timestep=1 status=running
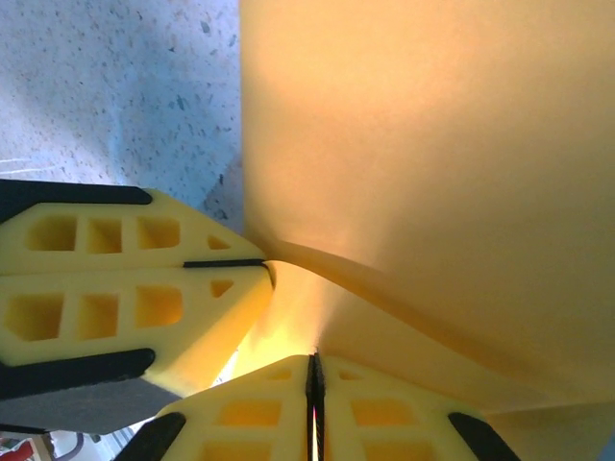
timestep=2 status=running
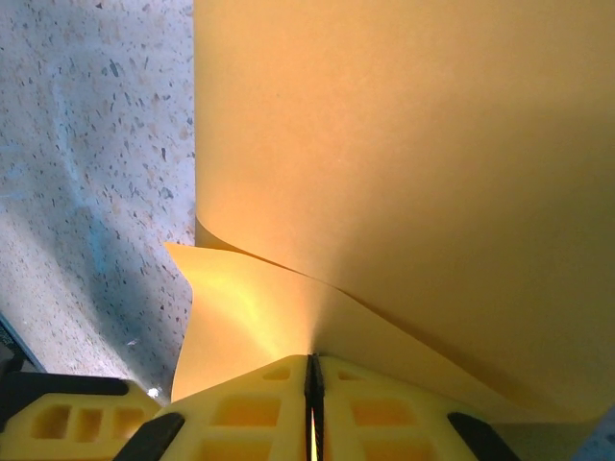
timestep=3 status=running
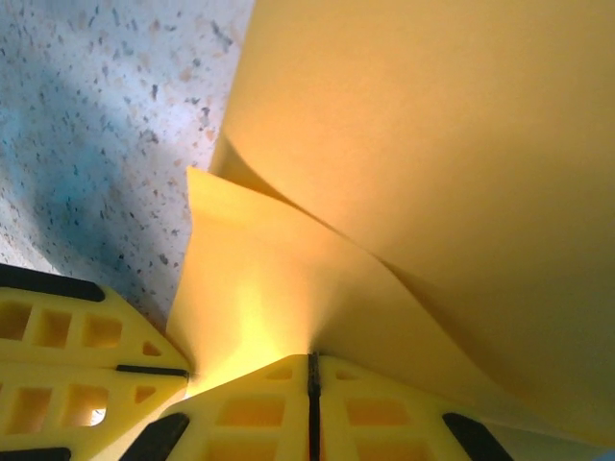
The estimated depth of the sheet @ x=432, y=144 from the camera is 6.2 cm.
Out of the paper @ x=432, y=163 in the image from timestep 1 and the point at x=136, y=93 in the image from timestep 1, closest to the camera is the paper @ x=432, y=163 in the image from timestep 1.
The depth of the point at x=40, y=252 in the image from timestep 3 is 16.2 cm.
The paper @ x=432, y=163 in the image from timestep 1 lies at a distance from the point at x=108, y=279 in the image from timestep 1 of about 7.3 cm.
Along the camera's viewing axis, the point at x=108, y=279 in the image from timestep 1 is 8.4 cm out.
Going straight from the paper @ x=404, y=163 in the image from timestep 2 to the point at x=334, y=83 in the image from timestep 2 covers 1.9 cm.
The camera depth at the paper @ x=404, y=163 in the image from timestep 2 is 6.3 cm.
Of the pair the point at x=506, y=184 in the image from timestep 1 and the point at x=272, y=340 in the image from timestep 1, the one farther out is the point at x=272, y=340 in the image from timestep 1.
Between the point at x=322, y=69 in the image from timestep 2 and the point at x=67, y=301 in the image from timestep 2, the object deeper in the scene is the point at x=67, y=301 in the image from timestep 2.
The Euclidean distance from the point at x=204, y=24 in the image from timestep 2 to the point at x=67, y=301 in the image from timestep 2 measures 19.1 cm.
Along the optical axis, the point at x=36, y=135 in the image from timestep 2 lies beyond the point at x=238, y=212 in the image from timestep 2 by 6.9 cm.
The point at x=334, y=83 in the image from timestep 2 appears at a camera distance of 6.6 cm.
